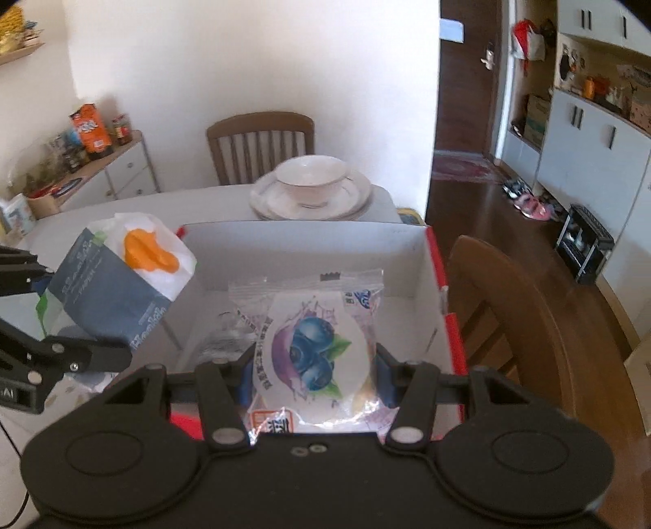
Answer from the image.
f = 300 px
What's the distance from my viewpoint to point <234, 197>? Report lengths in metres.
I'd estimate 0.573m.
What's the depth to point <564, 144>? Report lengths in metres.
That's 1.339m.
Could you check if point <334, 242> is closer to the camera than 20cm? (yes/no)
no
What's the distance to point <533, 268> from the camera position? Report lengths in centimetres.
I'd estimate 143.7cm.
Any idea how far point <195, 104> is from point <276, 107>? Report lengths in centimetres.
That's roughly 33.9cm.
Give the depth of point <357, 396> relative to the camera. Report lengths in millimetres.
Somewhere near 109mm.
